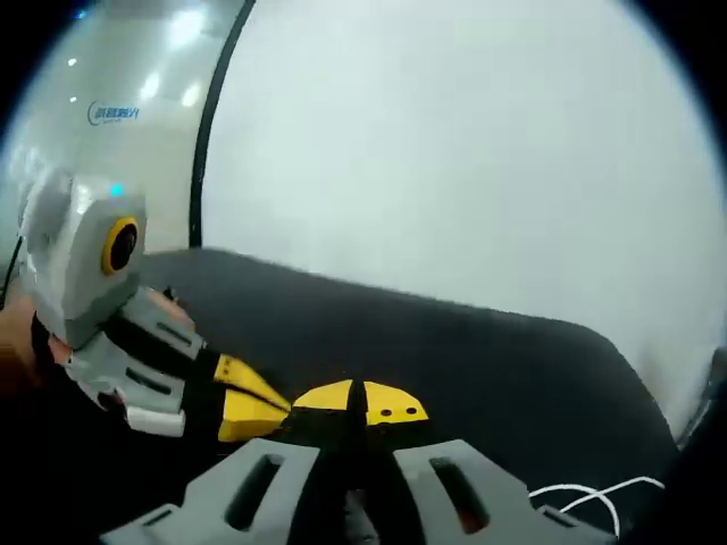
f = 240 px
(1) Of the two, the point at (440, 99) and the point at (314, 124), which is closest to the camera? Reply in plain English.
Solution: Between the point at (314, 124) and the point at (440, 99), the nearer to the camera turns out to be the point at (440, 99).
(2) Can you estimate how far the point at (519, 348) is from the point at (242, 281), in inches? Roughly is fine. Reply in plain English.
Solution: The distance from the point at (242, 281) to the point at (519, 348) is 19 in.
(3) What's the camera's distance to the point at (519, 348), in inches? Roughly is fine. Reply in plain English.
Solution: From the viewpoint of this photo, the point at (519, 348) is 9 in away.
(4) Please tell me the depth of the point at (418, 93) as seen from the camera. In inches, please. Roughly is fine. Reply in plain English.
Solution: Along the camera's viewing axis, the point at (418, 93) is 14 in out.
